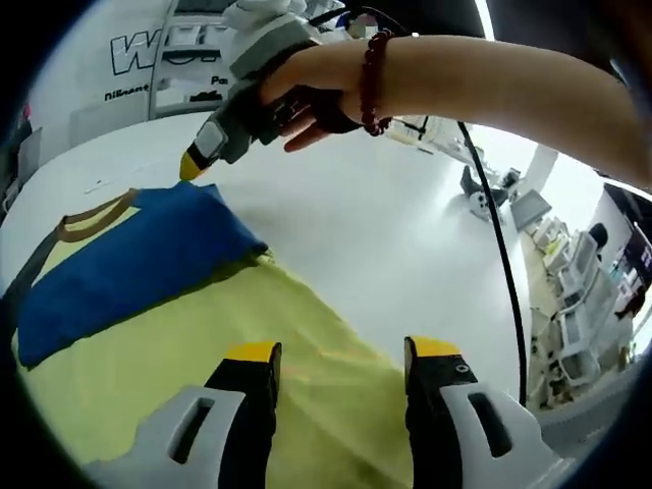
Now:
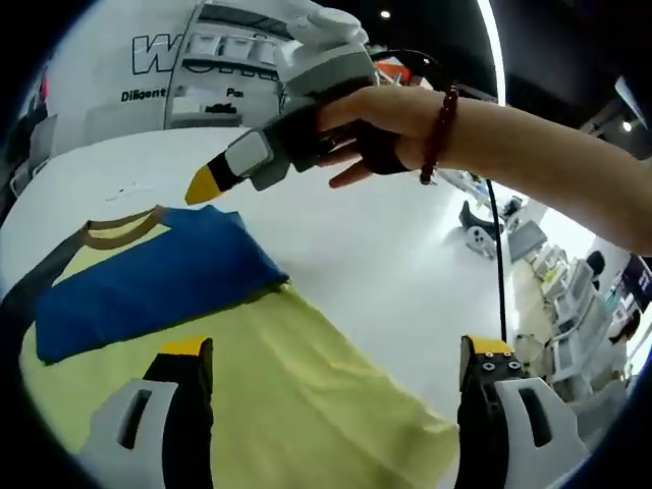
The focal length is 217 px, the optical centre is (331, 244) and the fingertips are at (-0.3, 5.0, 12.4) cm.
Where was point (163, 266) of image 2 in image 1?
[131, 248]
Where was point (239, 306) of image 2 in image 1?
[214, 283]
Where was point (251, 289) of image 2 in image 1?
[225, 263]
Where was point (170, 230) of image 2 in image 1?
[140, 211]
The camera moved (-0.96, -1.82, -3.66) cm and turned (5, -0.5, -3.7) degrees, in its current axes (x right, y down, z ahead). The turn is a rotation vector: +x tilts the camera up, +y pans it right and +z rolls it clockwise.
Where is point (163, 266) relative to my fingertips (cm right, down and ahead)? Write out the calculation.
Same point in image 1: (131, 248)
Lens distortion: too large to triangulate
Depth by eye ≈ 16.7 cm
Right of the camera ≈ -16.7 cm
Down from the camera ≈ 2.1 cm
Offset = (right, down, depth) - fingertips = (-16.7, 2.1, 16.7) - (-0.3, 5.0, 12.4) = (-16.4, -2.9, 4.3) cm
Between the fingers? no
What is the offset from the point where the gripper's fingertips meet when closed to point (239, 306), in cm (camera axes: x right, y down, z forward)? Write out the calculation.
Same point in image 1: (214, 283)
Lens distortion: too large to triangulate
Depth by eye ≈ 17.3 cm
Right of the camera ≈ -8.0 cm
Down from the camera ≈ 5.4 cm
Offset = (right, down, depth) - fingertips = (-8.0, 5.4, 17.3) - (-0.3, 5.0, 12.4) = (-7.7, 0.4, 4.9) cm
Between the fingers? no
